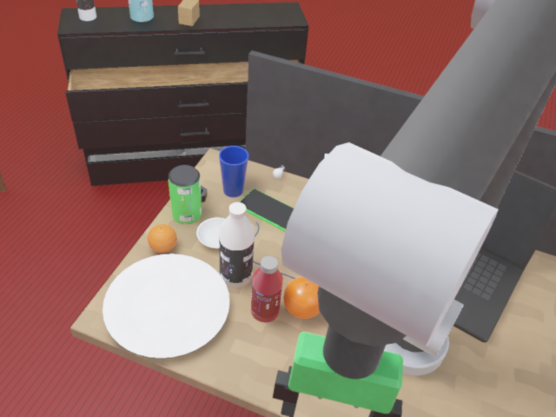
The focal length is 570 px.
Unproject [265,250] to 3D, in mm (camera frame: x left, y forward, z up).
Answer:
(27, 1228, -90)

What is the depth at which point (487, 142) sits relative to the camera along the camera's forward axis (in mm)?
425

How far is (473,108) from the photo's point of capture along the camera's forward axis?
43.1 cm

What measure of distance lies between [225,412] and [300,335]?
1387mm

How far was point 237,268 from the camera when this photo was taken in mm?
1111

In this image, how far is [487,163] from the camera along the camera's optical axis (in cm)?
42.5

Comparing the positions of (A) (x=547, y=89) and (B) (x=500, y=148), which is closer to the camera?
(B) (x=500, y=148)

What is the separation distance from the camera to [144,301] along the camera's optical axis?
1110 millimetres

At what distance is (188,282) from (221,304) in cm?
9.3

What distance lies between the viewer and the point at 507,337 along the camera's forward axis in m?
1.116

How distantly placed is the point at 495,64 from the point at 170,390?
5.327 ft

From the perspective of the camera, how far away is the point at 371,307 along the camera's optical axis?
1.264ft

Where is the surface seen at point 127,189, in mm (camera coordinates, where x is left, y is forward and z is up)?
(647, 2457, 80)

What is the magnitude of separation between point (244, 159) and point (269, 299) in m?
0.380

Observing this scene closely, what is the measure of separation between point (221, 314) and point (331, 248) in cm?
74.2

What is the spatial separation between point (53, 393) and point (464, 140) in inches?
68.26

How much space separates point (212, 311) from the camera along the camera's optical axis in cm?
109.8

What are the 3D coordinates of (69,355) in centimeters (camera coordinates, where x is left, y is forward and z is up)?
(68.8, 189.2, -48.7)

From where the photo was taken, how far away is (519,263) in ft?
4.005
